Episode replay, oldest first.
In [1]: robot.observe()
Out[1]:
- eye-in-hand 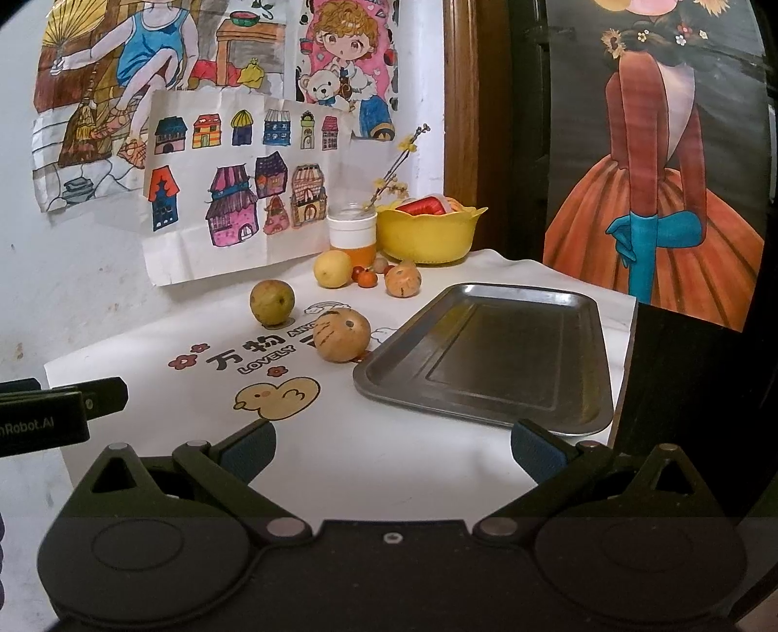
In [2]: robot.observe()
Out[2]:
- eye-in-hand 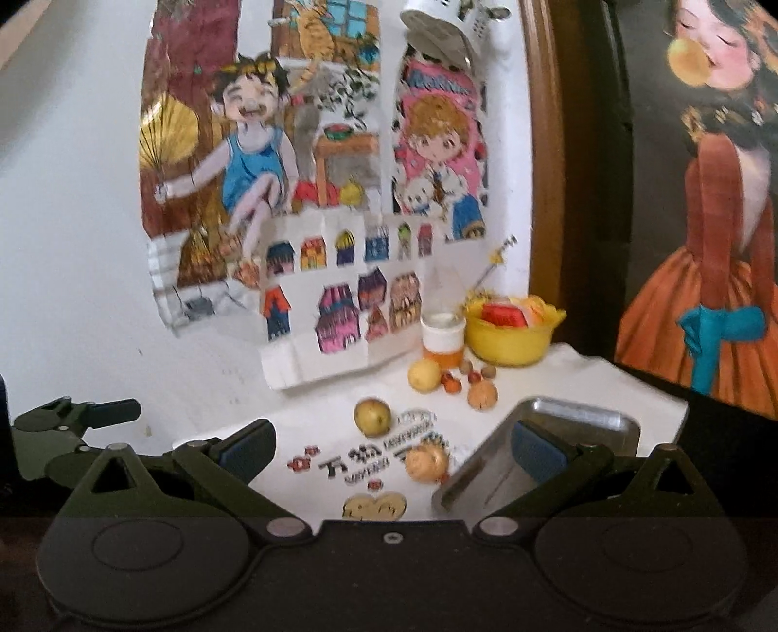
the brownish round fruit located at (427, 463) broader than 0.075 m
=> No
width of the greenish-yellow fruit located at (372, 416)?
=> Around 0.052 m
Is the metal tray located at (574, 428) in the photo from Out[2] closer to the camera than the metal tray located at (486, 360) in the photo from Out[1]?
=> No
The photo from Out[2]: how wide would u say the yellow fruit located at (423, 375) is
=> Around 0.056 m
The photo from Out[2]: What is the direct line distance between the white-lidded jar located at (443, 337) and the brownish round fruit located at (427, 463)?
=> Around 0.295 m
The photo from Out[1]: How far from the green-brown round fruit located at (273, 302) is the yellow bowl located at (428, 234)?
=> Around 0.304 m
